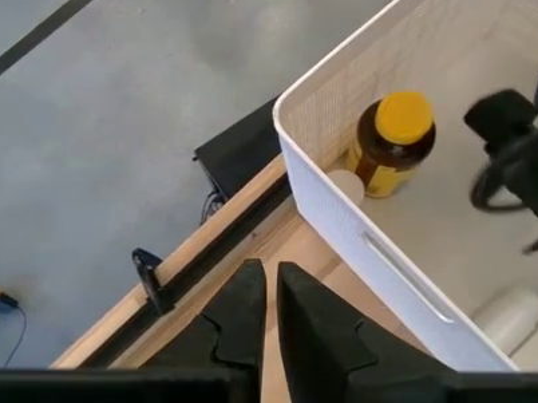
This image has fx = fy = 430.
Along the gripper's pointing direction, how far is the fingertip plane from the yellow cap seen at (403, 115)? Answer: roughly 289 mm
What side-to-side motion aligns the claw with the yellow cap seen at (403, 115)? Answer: right 136 mm
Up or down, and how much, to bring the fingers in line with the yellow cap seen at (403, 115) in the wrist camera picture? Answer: up 2 mm
